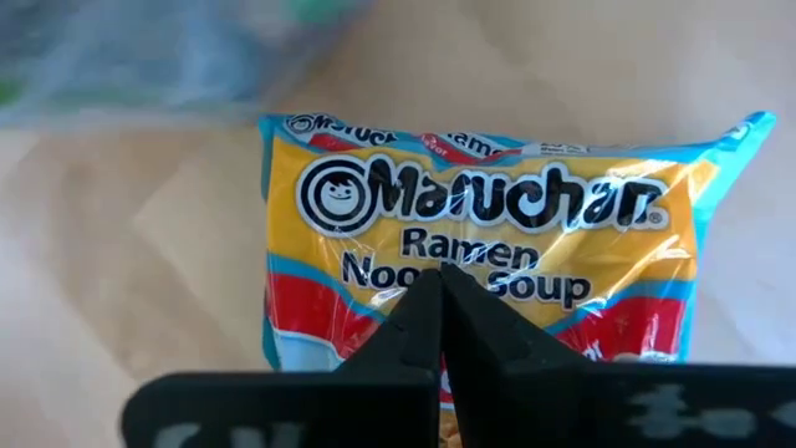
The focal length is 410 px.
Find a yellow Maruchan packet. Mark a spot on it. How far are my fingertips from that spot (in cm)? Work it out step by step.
Where the fingertips would meet: at (434, 292), depth ≈ 10.9 cm
Yellow Maruchan packet: at (499, 237), depth ≈ 10.2 cm
Forward = object depth - fingertip depth = 10.2 - 10.9 = -0.7 cm
Right of the fingertips ≈ 1.6 cm
Down from the fingertips ≈ -1.5 cm
Straight-line distance = √(forward² + right² + down²) = √((-0.7)² + 1.6² + (-1.5)²) = 2.3 cm
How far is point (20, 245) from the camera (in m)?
0.162
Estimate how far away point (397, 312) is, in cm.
7.8
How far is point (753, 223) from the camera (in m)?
0.115
